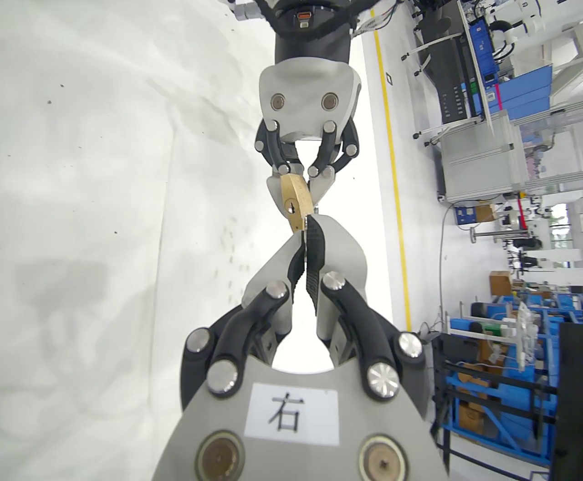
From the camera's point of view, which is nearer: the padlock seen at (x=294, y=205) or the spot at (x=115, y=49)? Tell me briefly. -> the padlock seen at (x=294, y=205)
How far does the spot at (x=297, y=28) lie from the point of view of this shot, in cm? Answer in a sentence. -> The camera is 14 cm from the spot at (x=297, y=28).
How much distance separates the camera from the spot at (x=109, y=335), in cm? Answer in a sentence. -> Its depth is about 19 cm.
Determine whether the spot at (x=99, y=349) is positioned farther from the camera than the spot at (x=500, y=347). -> nope
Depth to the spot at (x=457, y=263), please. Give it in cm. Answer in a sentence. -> It's 320 cm away.
